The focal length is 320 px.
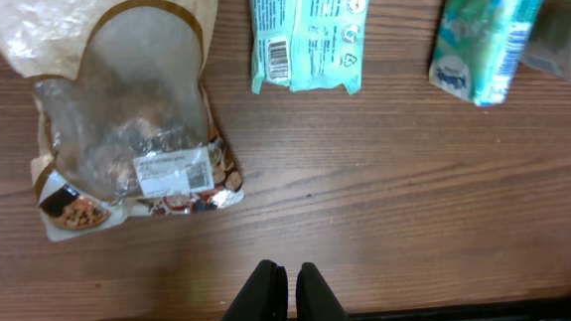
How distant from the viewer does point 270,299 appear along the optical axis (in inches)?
2.90

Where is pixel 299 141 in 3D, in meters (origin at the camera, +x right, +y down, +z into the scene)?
(0.011, -0.015, 0.260)

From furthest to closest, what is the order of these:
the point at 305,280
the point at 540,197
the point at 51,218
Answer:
the point at 540,197 → the point at 51,218 → the point at 305,280

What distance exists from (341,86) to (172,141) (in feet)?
0.416

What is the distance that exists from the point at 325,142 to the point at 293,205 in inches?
2.64

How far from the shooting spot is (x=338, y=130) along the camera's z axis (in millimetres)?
258

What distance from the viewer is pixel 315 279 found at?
0.079 metres

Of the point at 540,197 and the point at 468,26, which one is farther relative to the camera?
the point at 540,197

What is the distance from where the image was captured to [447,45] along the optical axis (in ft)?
0.696

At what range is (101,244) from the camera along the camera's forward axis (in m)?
0.299

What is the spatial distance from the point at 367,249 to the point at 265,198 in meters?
0.124

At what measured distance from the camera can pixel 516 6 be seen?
0.170 metres

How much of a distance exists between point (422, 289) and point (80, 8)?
1.325ft

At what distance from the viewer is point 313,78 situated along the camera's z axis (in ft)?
0.722

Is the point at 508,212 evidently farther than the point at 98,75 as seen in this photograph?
Yes

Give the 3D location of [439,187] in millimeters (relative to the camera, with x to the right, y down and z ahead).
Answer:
(141, 25, 294)

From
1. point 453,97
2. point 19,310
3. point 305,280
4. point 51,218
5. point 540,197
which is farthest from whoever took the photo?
point 19,310

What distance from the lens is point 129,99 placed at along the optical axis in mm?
209

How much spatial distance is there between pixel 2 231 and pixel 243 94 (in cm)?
24.9

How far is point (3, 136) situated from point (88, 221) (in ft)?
0.303

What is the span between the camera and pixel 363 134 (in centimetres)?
26.1

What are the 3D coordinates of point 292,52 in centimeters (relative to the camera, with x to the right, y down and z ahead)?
(0.4, -6.9, 20.7)

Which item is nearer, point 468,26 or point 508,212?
point 468,26
